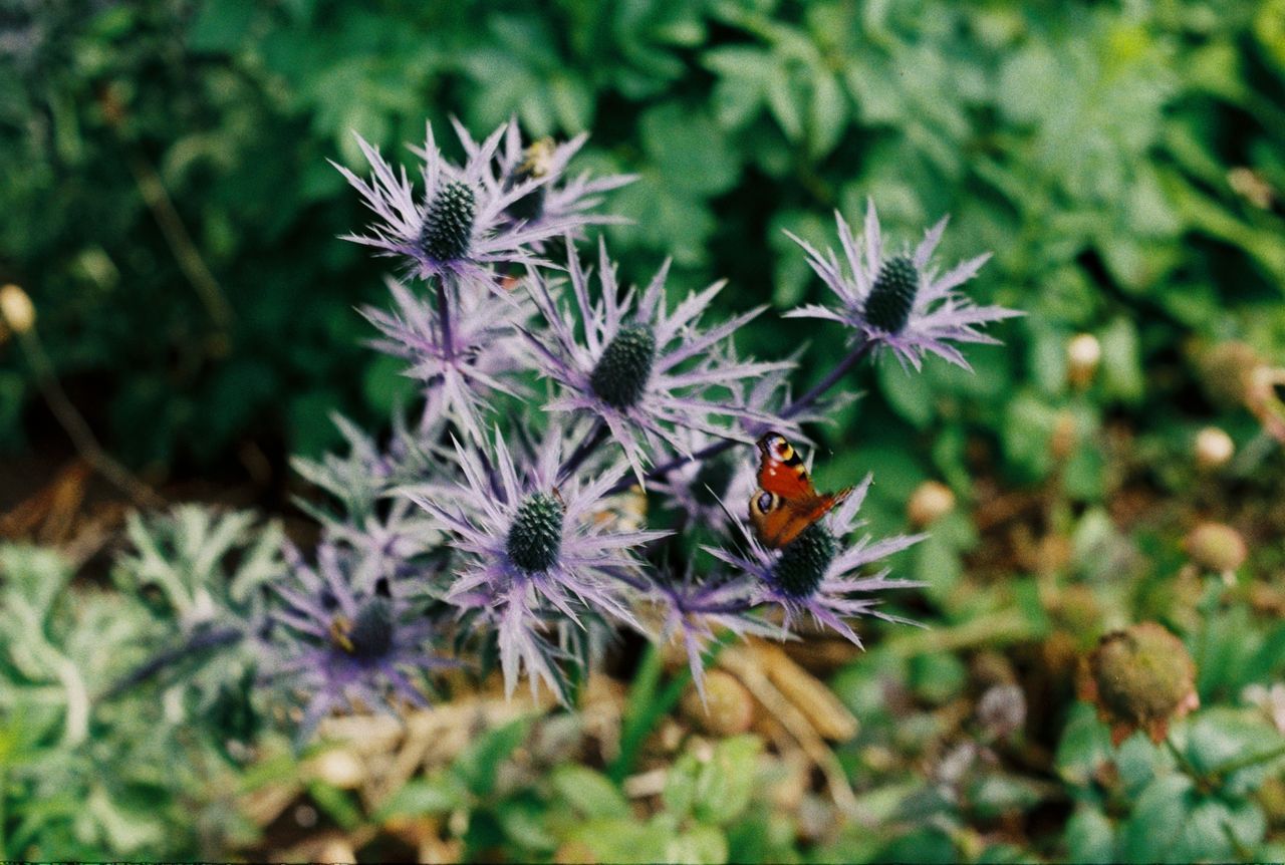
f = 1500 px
> If you measured from the camera, how much farther would pixel (901, 55) be than the flower stem at (785, 415)?
0.211 metres
> Tell me how far it is between the dark green flower center at (624, 366) and the flower stem at (785, 415).
0.057 metres
> Is the camera more than 0.3 metres away from the purple thistle-like flower at (533, 552)? Reply YES or NO.
YES
